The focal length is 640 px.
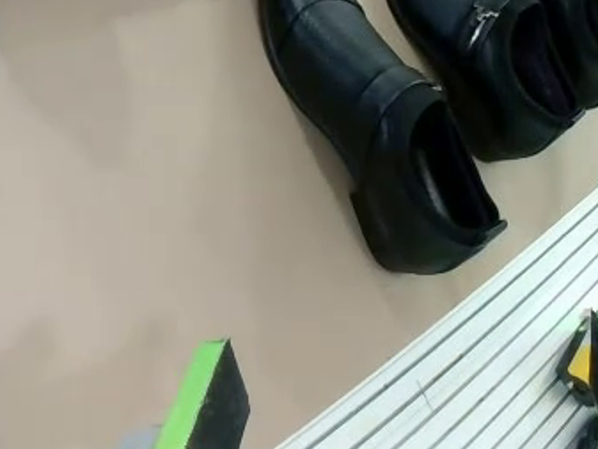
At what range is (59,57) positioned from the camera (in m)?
0.381

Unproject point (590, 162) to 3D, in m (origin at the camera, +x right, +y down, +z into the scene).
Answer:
(0.315, -0.064, 0.649)

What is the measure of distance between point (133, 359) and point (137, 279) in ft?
0.161

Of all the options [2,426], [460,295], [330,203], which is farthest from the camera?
[460,295]

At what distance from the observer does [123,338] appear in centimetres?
38.3

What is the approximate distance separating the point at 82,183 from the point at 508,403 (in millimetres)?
562

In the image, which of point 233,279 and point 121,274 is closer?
point 121,274

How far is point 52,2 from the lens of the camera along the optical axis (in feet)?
1.251

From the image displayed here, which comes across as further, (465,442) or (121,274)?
(465,442)

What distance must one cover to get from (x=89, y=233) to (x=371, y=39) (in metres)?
0.225

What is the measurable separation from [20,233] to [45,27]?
0.129m

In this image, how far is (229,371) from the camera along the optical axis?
0.462 ft

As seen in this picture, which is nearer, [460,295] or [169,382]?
[169,382]

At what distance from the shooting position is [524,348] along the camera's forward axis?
74.8cm

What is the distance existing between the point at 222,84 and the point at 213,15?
0.052 m

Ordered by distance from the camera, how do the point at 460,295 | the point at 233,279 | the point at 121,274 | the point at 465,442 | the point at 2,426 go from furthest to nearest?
the point at 465,442 → the point at 460,295 → the point at 233,279 → the point at 121,274 → the point at 2,426

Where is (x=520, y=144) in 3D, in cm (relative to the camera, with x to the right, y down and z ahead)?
(18.4, -6.5, 51.2)

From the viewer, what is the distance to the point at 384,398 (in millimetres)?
638

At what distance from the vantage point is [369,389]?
0.632 meters

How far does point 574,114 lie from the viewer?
489 mm

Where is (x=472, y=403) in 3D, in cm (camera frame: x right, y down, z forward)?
(19.1, 20.6, 69.6)

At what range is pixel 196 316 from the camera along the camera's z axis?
16.14 inches

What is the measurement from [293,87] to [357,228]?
11.4 centimetres
